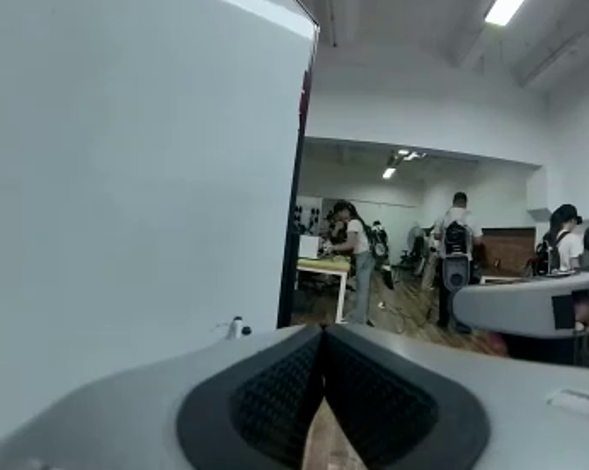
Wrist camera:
From the camera, how far is the spot at pixel (186, 332)? (in meters)
Answer: 0.40
which of the spot at pixel (548, 126) and the spot at pixel (147, 138) does the camera see from farther away
Answer: spot at pixel (548, 126)
Estimate, in the real 3D scene, the distance from the spot at pixel (186, 332) to the spot at pixel (406, 104). (in meters)
Answer: 3.00
Say how far the spot at pixel (516, 188) is from the spot at pixel (535, 53). (in meters)
Answer: 1.79
What is the depth value of the spot at pixel (516, 188)? (in meters)
Answer: 2.75
Let me know the depth of the spot at pixel (406, 104). (in meters)
Answer: 2.49
